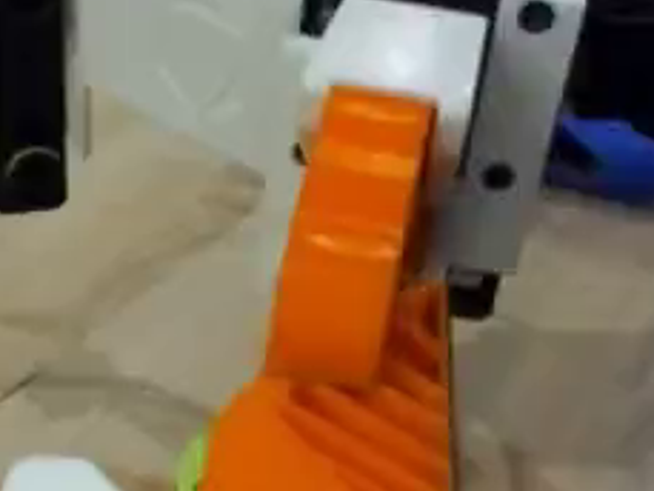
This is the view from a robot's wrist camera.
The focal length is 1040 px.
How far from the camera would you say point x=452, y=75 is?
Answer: It's 20.3 centimeters away.
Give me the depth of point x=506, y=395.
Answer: 45.5 centimeters, roughly.
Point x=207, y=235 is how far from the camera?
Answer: Looks like 55.6 centimeters.
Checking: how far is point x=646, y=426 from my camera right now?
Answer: The depth is 44.5 centimeters.
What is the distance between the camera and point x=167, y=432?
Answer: Around 41.9 centimeters.
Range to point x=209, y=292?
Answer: Point x=209, y=292 sits about 51.1 centimeters away.
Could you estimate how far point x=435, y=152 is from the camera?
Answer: I'd estimate 19.6 centimeters.
